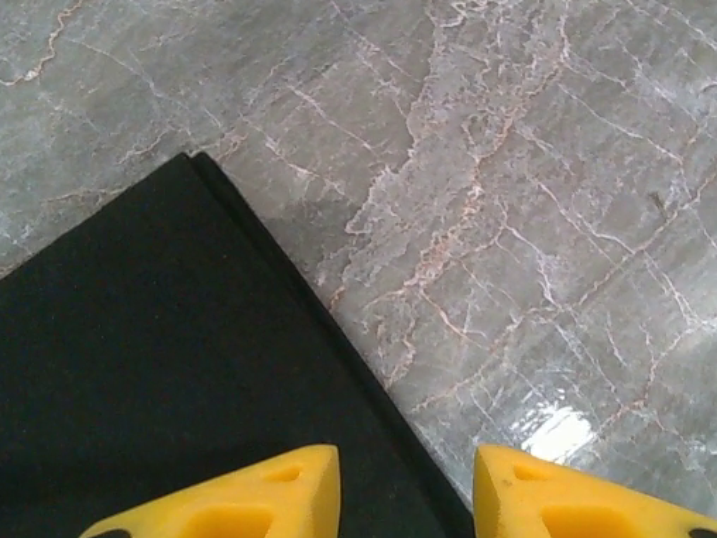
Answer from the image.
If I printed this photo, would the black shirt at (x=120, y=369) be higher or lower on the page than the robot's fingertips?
higher
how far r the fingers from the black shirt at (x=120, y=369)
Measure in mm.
about 80 millimeters
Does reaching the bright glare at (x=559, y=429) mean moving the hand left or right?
right
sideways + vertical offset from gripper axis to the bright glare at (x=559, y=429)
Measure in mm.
right: 43 millimeters, then down: 38 millimeters
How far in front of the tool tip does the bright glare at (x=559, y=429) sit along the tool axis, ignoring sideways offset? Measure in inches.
about 2.0 inches
